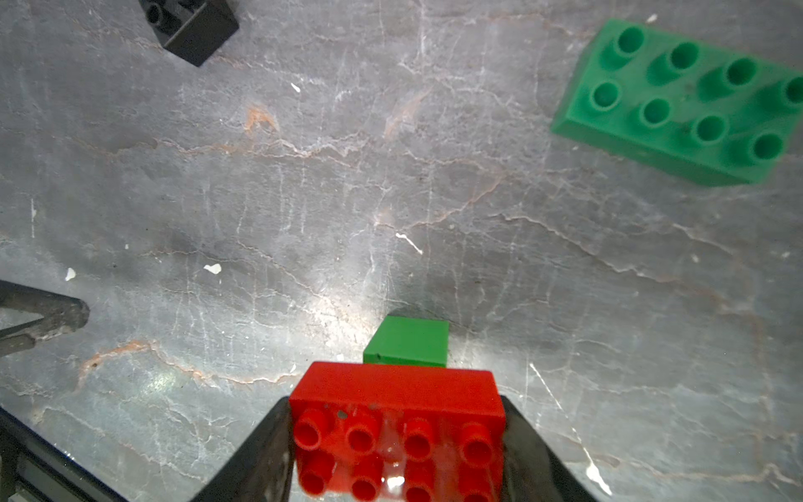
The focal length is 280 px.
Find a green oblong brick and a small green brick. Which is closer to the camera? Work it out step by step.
Green oblong brick: at (682, 103), depth ≈ 9.1 cm
Small green brick: at (408, 341), depth ≈ 12.0 cm
Depths: 9.1 < 12.0
Closer: green oblong brick
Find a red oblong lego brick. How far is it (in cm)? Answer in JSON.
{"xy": [397, 391], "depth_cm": 8.6}
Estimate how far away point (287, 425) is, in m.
0.084
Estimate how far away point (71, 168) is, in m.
0.178
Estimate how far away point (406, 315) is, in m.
0.142
